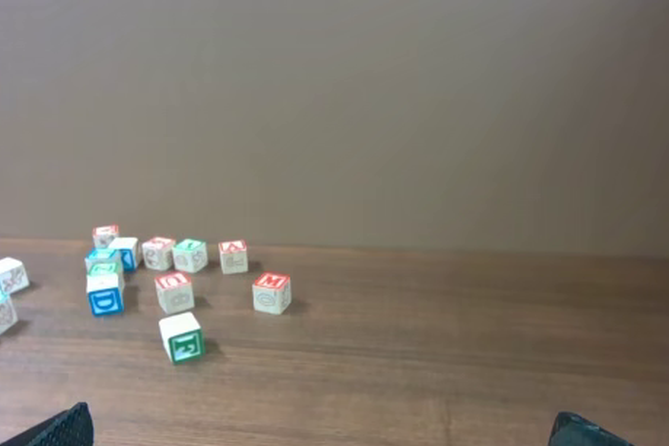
What's the minimum gripper opening that fits around the arch-letter cube @ (181, 330)?
Answer:
I'd estimate 0.031 m.
Which one is closer to the lens, the arch-letter cube @ (181, 330) or the pale cube @ (6, 274), in this image?
Answer:
The nearer one is the arch-letter cube.
